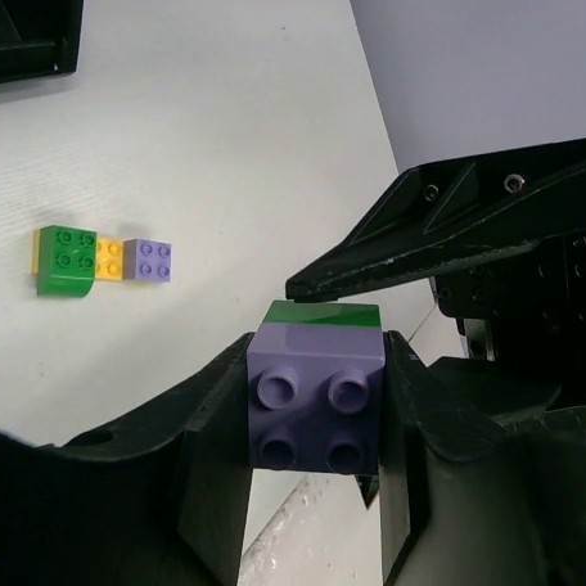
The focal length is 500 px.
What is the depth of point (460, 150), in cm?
78.3
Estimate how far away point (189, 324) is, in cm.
45.4
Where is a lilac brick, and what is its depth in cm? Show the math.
Pixel: (315, 374)
Opposite edges: (310, 470), (317, 325)
Size in the image = √((317 − 310)² + (470 − 325)²) = 145 px
True size ≈ 3.5 cm
Depth = focal length × true size ÷ size in the image = 500 × 3.5 ÷ 145 = 12.1 cm
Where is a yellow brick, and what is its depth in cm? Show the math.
Pixel: (109, 248)
Opposite edges: (109, 238), (109, 279)
Size in the image = 279 − 238 = 41 px
True size ≈ 3.2 cm
Depth = focal length × true size ÷ size in the image = 500 × 3.2 ÷ 41 = 39.0 cm
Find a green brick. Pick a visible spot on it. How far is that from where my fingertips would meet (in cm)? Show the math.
Where the fingertips would meet: at (313, 342), depth ≈ 14.9 cm
Green brick: at (67, 264), depth ≈ 34.1 cm
Forward = object depth − fingertip depth = 34.1 − 14.9 = 19.2 cm
Right of the fingertips ≈ -17.5 cm
Down from the fingertips ≈ -3.1 cm
Distance = √(forward² + right² + down²) = √(19.2² + (-17.5)² + (-3.1)²) = 26.2 cm
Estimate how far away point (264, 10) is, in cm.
56.1
